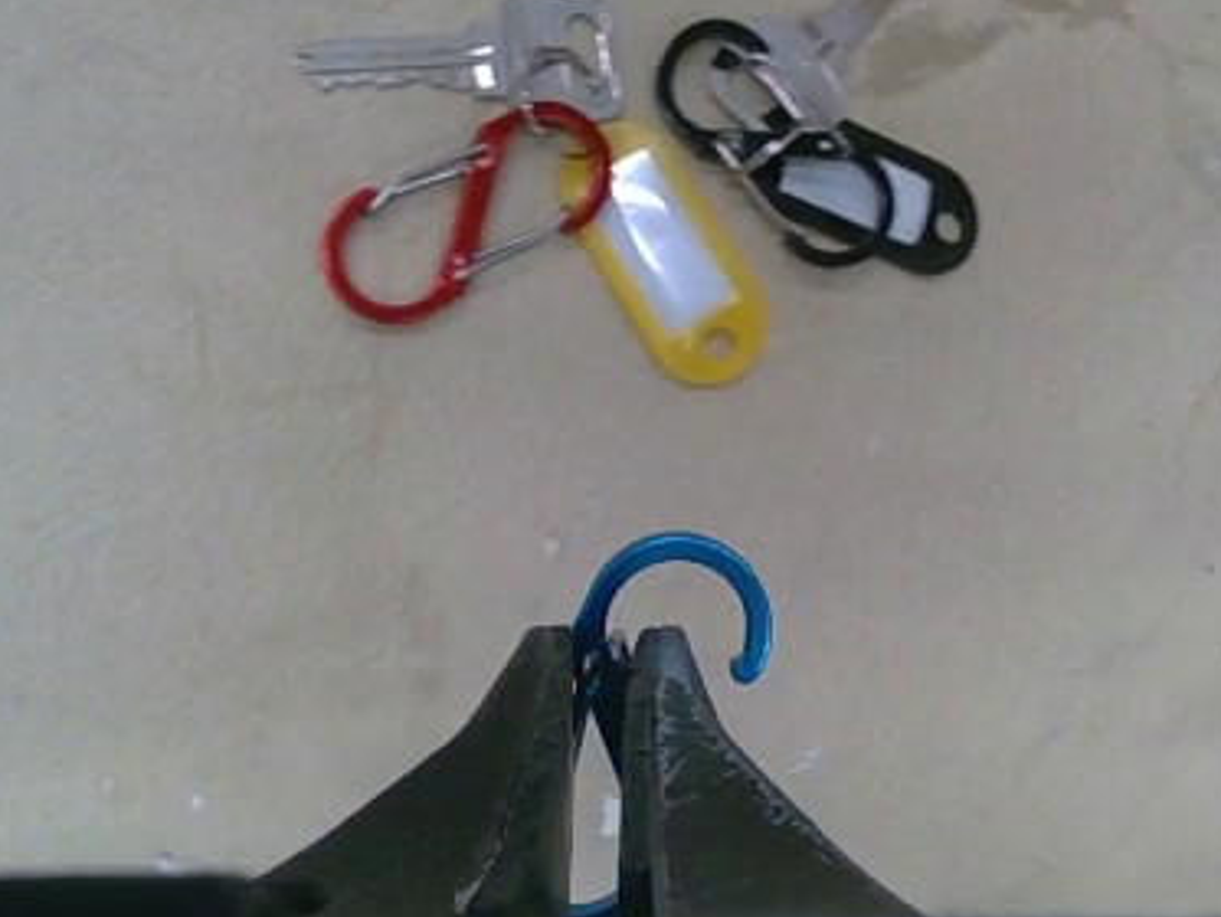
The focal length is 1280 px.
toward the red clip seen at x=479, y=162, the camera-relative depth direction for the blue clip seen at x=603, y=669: farther
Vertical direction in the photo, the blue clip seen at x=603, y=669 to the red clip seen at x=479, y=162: up.
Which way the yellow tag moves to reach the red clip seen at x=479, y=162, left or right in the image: left.
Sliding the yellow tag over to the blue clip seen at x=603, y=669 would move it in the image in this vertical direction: down.
